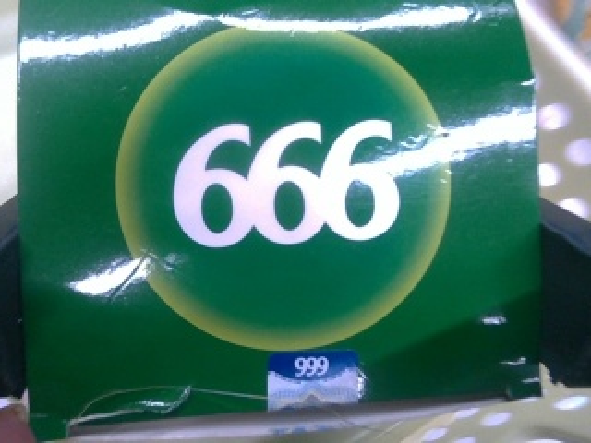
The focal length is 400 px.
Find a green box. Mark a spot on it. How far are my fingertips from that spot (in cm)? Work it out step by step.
Where the fingertips would meet: pixel (269, 204), depth ≈ 10.8 cm
Green box: pixel (279, 191), depth ≈ 6.8 cm
Ahead = object depth − fingertip depth = 6.8 − 10.8 = -4.0 cm
Right of the fingertips ≈ 0.0 cm
Down from the fingertips ≈ -0.1 cm
Straight-line distance = √(ahead² + right² + down²) = √((-4.0)² + 0.0² + (-0.1)²) = 4.0 cm
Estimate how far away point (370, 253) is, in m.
0.07
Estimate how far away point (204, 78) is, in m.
0.07
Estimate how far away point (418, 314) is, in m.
0.07
